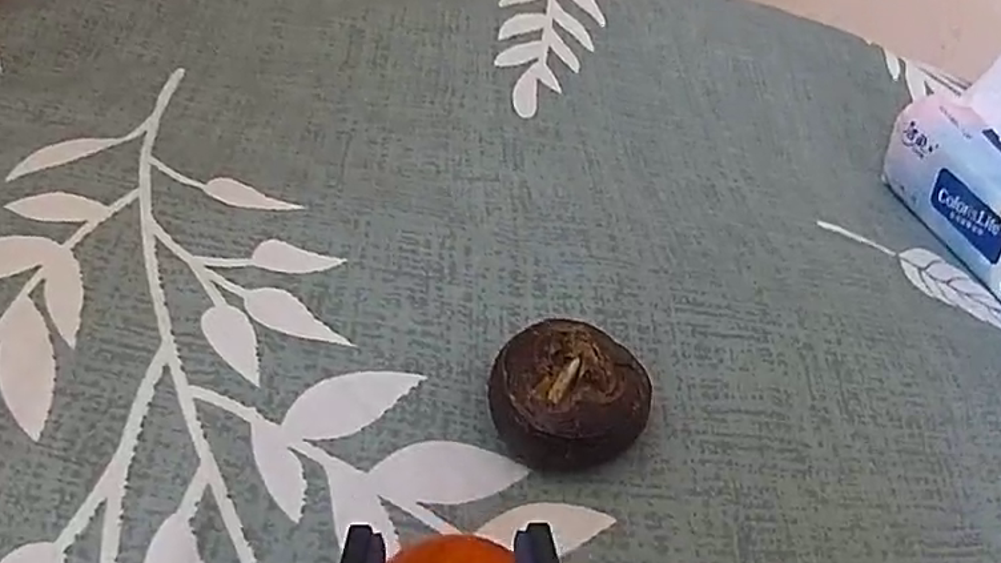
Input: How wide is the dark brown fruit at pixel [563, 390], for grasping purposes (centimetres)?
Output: About 4.0 centimeters.
